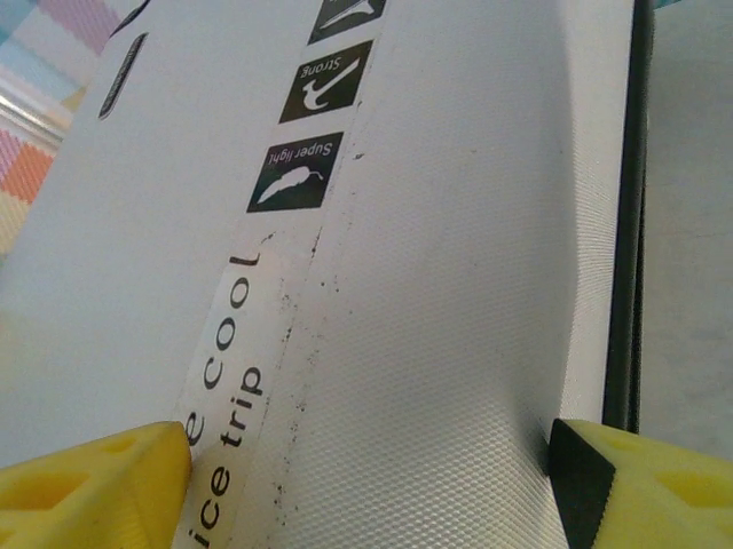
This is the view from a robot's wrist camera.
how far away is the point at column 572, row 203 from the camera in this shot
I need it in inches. 4.3in
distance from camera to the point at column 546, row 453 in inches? 3.7in
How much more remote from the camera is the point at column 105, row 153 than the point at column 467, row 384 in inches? 5.1in
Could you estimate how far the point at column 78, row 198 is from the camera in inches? 8.8in
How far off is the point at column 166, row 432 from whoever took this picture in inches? 3.4in
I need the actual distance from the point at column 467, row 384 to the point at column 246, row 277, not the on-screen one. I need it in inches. 2.3in
